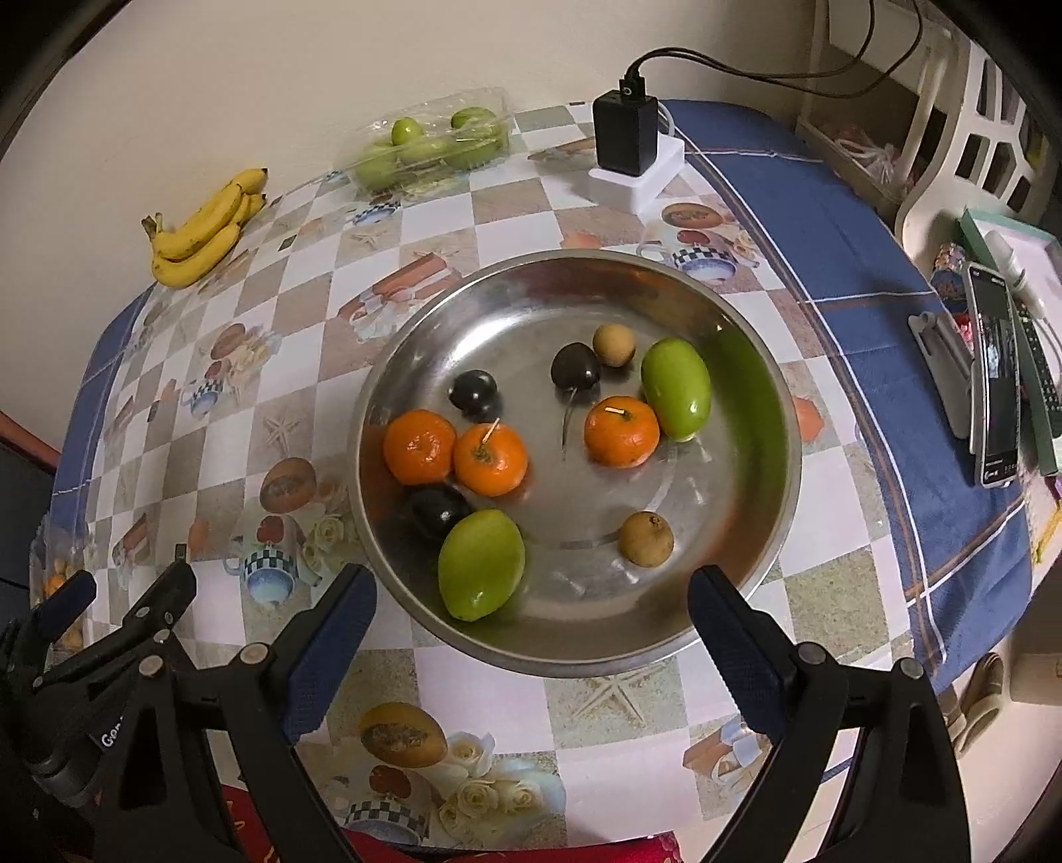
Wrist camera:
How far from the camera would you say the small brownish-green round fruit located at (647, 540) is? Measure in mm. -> ~177 mm
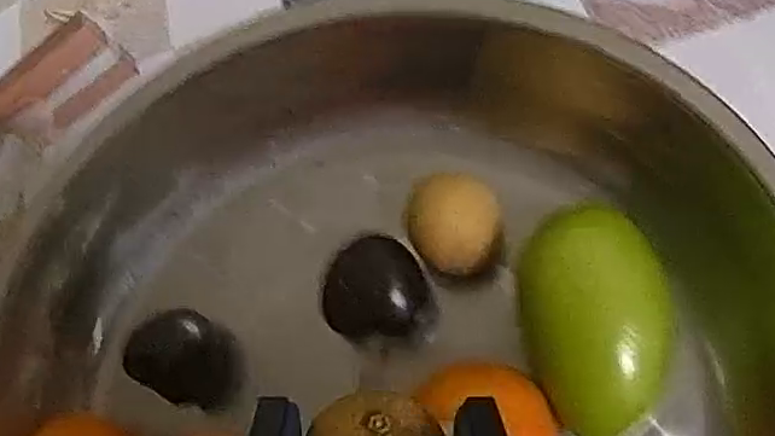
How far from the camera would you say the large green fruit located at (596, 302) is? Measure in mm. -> ~152 mm
